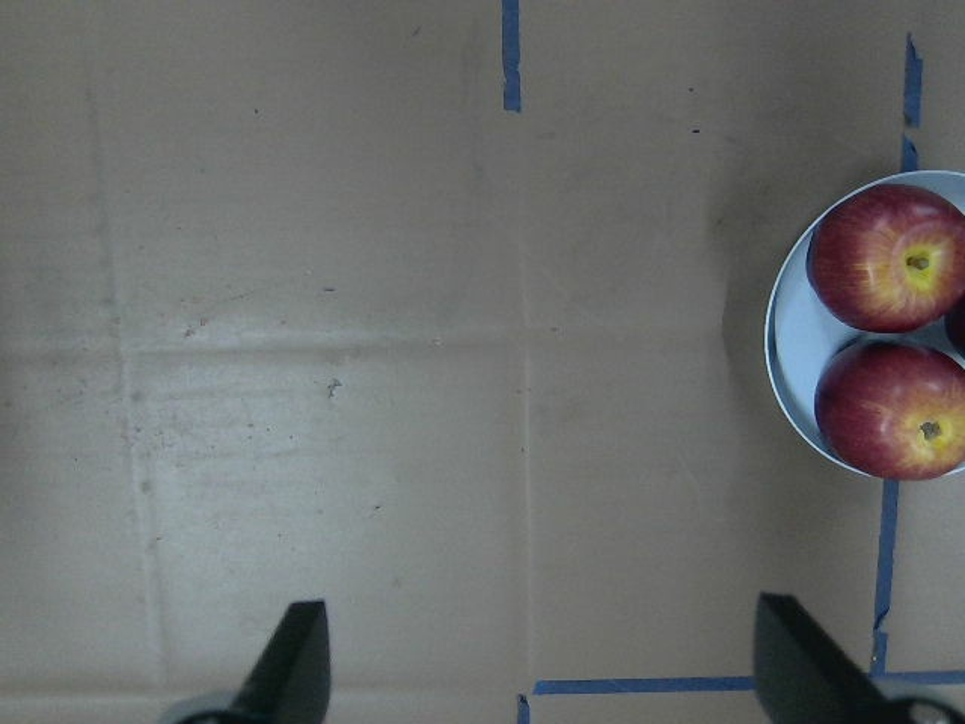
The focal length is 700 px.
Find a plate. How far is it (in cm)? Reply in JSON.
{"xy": [805, 335], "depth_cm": 41.6}
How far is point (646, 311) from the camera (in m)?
0.423
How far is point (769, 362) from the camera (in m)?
0.410
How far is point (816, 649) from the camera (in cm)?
12.1
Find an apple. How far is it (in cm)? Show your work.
Pixel: (885, 252)
Endpoints: (886, 184), (886, 332)
Size in the image = 332 - 184 = 148 px
Physical size ≈ 7.6 cm
Depth = focal length · physical size / size in the image = 700 · 7.6 / 148 = 35.9 cm
